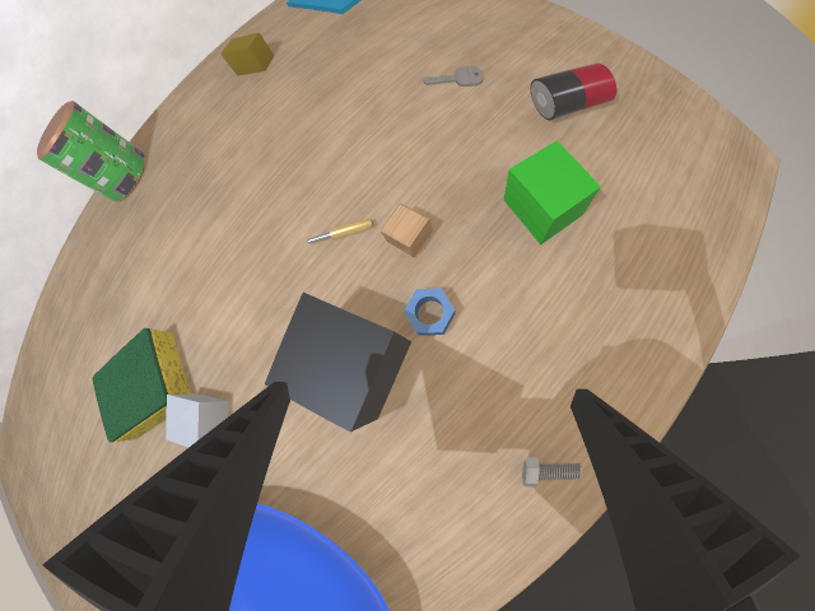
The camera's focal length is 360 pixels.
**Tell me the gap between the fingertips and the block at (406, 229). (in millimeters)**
About 120mm.

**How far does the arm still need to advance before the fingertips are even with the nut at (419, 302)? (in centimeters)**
Estimated 10.0cm.

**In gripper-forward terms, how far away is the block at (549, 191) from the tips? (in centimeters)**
9.9cm ahead.

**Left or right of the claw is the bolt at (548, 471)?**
Hmm, right.

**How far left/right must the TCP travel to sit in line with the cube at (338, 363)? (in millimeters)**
Maybe 43mm left.

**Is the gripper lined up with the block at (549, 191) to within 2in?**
No

